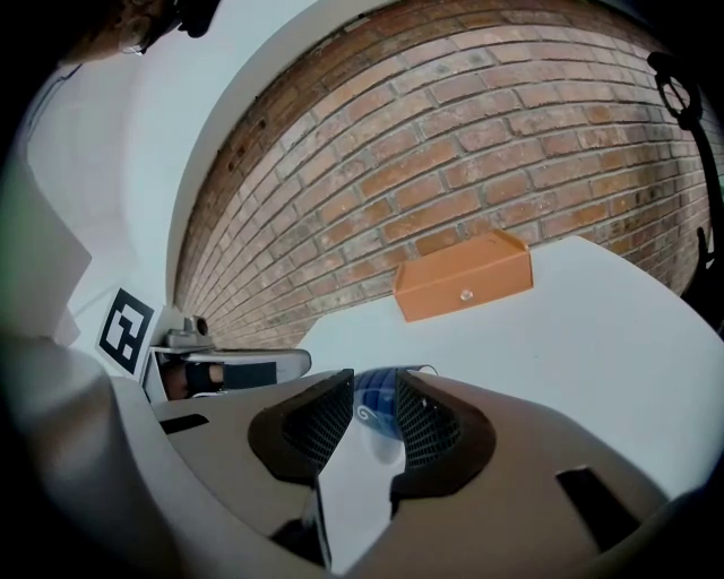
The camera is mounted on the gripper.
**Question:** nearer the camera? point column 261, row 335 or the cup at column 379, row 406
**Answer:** Out of point column 261, row 335 and the cup at column 379, row 406, closest to the camera is the cup at column 379, row 406.

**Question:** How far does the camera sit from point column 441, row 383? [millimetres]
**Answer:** The distance between the lens and point column 441, row 383 is 83 mm.

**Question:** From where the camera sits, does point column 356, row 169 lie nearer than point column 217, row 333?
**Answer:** Yes.

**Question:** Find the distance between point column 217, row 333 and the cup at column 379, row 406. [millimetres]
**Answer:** The 3D distance between point column 217, row 333 and the cup at column 379, row 406 comes to 1687 mm.

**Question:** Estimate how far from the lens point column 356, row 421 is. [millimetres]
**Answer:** Looking through the camera, point column 356, row 421 is about 197 mm away.

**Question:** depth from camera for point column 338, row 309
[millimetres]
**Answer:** By my estimate, point column 338, row 309 is 567 mm from the camera.

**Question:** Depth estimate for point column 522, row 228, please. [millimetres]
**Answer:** Seen from the camera, point column 522, row 228 lies at a depth of 294 mm.

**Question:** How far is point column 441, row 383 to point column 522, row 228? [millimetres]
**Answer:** Going straight from point column 441, row 383 to point column 522, row 228 covers 415 mm.

